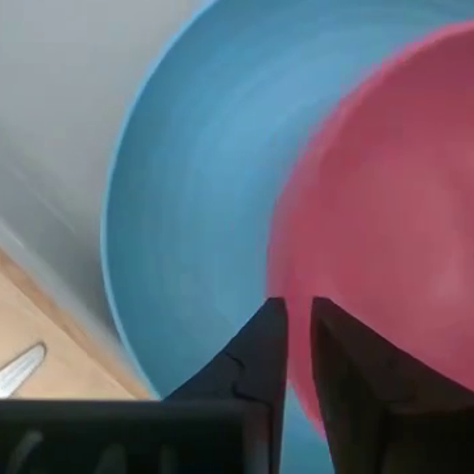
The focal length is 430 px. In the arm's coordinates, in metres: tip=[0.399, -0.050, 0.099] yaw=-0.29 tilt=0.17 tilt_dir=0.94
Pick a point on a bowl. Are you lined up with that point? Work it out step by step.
Bowl: pixel (466, 225)
Going straight down, the gripper lands at: (267, 235)
Gap right in the image ≈ 0.085 m
Gap up in the image ≈ 0.009 m
Image right, in the arm's axes = (cos(yaw), sin(yaw)) = (cos(-0.29), sin(-0.29)) = (0.958, -0.286)
Image up, in the arm's axes = (-sin(yaw), cos(yaw)) = (0.286, 0.958)
Move = gap right · image right + gap up · image up = 0.085 · (0.958, -0.286) + 0.009 · (0.286, 0.958) = (0.084, -0.016) m
Target = tip + move = (0.399, -0.050) + (0.084, -0.016) = (0.483, -0.066) m
Length of the move = √(0.084² + (-0.016)²) = 0.086 m
Lined up (within 0.02 m)? 0.086 ≥ 0.02, so no
